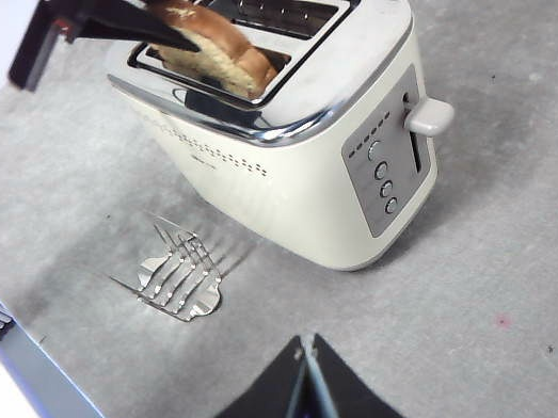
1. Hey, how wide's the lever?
About 2.7cm.
